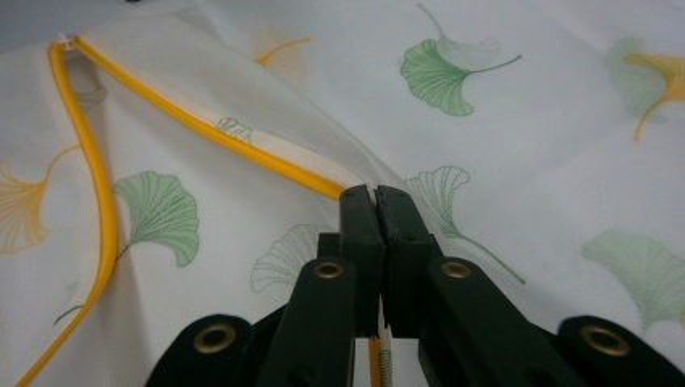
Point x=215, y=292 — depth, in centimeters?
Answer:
Point x=215, y=292 sits about 13.8 cm away.
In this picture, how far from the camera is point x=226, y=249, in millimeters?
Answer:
I'd estimate 146 mm.
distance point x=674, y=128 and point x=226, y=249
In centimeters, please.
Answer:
Roughly 20.8 cm.
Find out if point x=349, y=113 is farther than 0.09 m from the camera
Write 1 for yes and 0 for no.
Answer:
1
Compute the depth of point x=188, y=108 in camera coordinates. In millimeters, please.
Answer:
Roughly 166 mm from the viewpoint.
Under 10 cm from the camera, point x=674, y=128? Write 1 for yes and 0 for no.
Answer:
0
